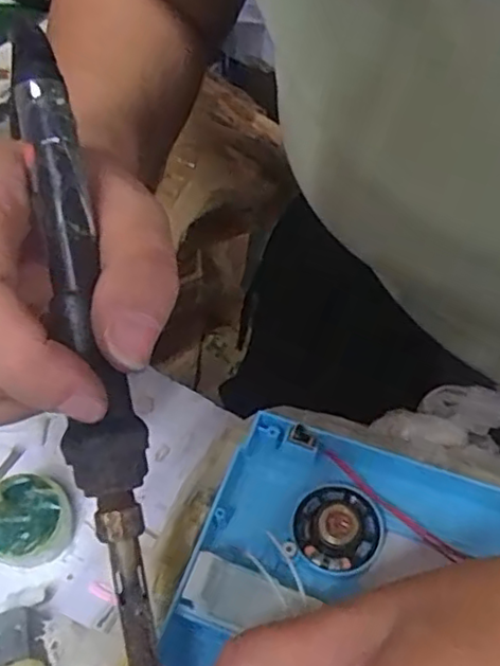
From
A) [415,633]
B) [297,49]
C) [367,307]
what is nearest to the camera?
[415,633]

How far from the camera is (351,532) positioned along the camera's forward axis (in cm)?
21.4

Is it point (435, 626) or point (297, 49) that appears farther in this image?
point (297, 49)

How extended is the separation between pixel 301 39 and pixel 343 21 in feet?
0.080

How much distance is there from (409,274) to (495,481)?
9.2cm

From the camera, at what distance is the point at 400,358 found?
380 mm

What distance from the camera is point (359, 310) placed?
0.391 m

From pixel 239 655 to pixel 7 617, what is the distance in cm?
10.5

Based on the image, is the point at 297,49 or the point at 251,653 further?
the point at 297,49

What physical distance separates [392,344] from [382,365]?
0.013 meters

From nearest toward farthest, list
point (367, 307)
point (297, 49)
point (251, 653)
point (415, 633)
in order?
point (415, 633) → point (251, 653) → point (297, 49) → point (367, 307)

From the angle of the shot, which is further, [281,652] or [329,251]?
[329,251]

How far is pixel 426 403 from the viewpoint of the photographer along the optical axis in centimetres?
25.9

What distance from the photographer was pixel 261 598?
207mm

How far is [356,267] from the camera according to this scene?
1.293 ft

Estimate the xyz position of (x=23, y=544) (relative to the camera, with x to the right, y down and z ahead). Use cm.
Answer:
(-8.4, 7.9, 24.3)

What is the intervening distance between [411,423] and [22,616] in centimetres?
15.6

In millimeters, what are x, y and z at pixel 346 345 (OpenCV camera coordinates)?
(57, 8, 389)

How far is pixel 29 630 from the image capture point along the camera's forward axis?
225mm

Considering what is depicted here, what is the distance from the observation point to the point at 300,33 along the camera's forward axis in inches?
9.56

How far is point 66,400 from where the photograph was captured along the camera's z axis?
0.161 metres

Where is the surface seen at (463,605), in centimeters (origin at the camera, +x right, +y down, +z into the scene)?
(4.9, 6.2, 15.0)

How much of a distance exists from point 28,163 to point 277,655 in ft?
0.476
